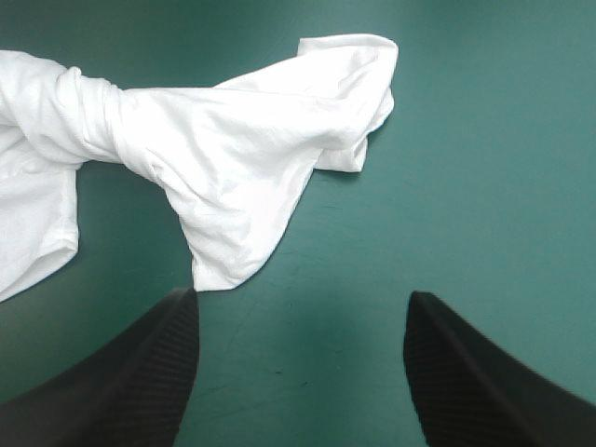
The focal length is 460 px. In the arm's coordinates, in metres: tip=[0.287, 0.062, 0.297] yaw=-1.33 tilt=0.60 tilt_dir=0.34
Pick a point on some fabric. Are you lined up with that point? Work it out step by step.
Fabric: pixel (233, 149)
Where the gripper would land if lowered vertically: (315, 318)
Gap right in the image: about -0.065 m
Gap up in the image: about 0.123 m
Image right, in the arm's axes = (cos(yaw), sin(yaw)) = (cos(-1.33), sin(-1.33)) = (0.238, -0.971)
Image up, in the arm's axes = (-sin(yaw), cos(yaw)) = (0.971, 0.238)
Move = gap right * image right + gap up * image up = -0.065 * (0.238, -0.971) + 0.123 * (0.971, 0.238) = (0.104, 0.092) m
Goal = tip + move = (0.287, 0.062) + (0.104, 0.092) = (0.391, 0.154) m
Length of the move = sqrt(0.104^2 + 0.092^2) = 0.139 m
Lined up (within 0.02 m)? 0.139 >= 0.02, so no
